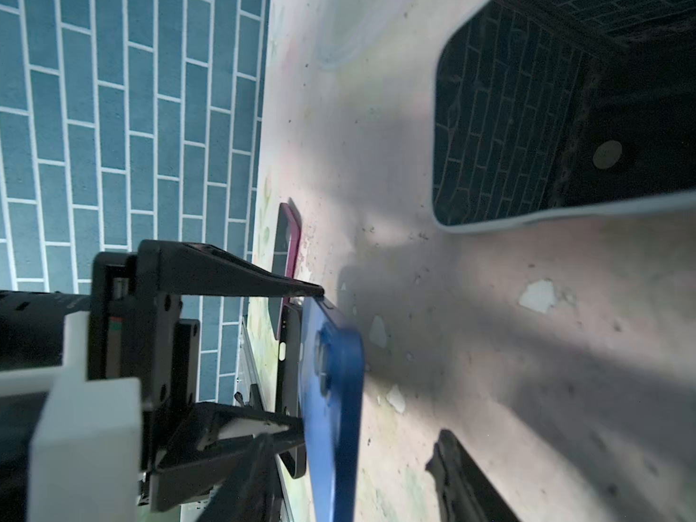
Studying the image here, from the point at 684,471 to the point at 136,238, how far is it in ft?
2.307

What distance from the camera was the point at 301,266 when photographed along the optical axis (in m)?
0.325

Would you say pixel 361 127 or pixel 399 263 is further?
pixel 361 127

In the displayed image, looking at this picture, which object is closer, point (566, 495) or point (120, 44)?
point (566, 495)

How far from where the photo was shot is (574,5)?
8.3cm

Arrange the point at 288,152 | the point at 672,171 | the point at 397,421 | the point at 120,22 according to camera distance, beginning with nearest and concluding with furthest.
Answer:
the point at 672,171 → the point at 397,421 → the point at 288,152 → the point at 120,22

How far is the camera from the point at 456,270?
13.1 centimetres

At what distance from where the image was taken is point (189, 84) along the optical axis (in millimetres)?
561

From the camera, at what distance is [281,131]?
0.426 meters

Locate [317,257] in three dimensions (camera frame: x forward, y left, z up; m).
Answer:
(0.281, 0.026, 0.002)

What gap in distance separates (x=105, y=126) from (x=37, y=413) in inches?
24.16

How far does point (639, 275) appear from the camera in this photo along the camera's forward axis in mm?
77

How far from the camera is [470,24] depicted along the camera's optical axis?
116 mm

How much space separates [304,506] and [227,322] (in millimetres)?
478

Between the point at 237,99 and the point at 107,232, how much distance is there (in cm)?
32.4

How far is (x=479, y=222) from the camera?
10.9cm

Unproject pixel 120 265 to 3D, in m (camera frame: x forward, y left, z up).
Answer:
(0.118, 0.084, -0.002)

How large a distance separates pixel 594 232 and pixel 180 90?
64.9cm

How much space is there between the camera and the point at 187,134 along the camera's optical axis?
0.580 meters

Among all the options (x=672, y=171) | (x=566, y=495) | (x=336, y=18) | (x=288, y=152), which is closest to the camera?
(x=672, y=171)

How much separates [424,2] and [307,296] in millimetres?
147

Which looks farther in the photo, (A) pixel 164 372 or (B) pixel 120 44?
(B) pixel 120 44

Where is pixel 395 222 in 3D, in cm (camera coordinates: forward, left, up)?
(17.4, -2.6, 1.9)
